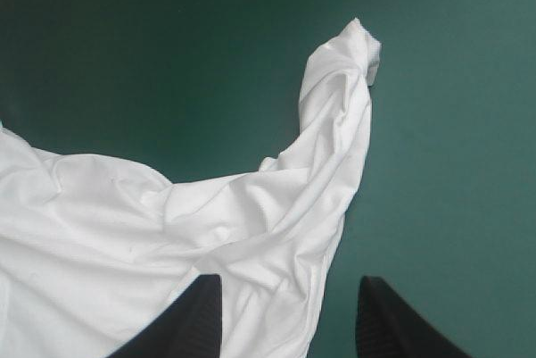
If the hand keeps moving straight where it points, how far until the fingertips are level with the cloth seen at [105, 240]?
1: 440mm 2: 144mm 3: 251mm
3
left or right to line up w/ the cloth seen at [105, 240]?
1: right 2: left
2
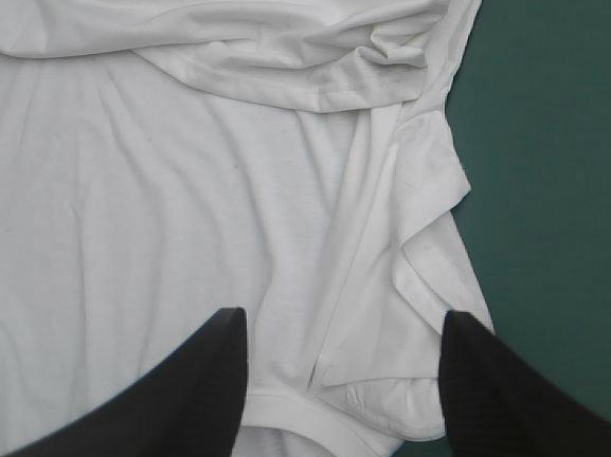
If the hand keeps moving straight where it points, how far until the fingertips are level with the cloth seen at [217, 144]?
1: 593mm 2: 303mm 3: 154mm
2
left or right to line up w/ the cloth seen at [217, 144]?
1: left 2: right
1
